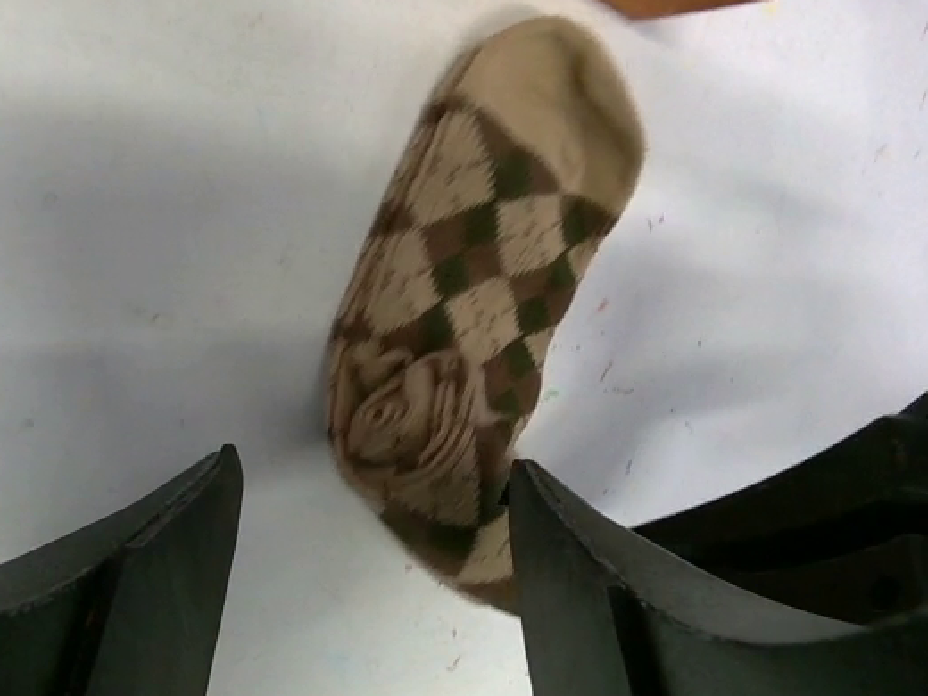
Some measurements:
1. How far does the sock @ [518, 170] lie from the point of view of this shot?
199 mm, roughly.
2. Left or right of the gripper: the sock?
That's right.
